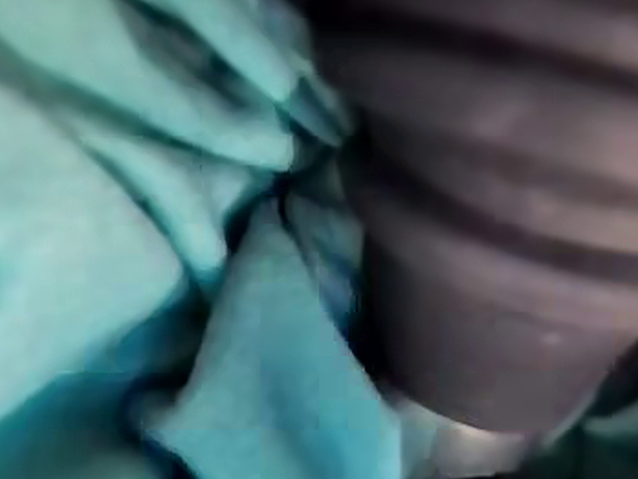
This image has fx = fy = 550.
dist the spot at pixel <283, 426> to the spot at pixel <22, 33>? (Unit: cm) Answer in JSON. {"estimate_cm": 4.5}
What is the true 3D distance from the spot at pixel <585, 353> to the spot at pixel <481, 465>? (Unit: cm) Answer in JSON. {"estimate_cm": 2.1}
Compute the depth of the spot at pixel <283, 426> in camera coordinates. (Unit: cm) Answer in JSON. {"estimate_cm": 5.8}
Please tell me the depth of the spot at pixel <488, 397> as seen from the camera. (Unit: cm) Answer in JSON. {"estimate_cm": 6.7}
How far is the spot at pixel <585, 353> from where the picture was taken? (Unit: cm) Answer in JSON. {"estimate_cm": 6.4}
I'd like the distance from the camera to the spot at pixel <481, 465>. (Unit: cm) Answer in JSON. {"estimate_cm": 7.3}
